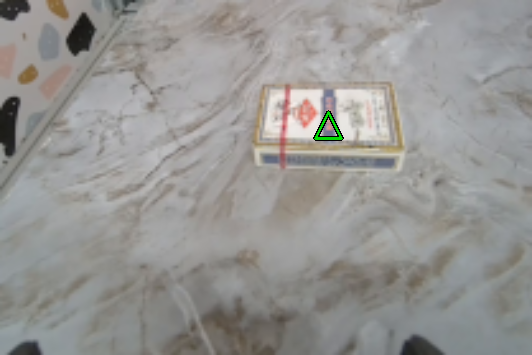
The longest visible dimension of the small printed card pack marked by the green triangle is 9 cm.
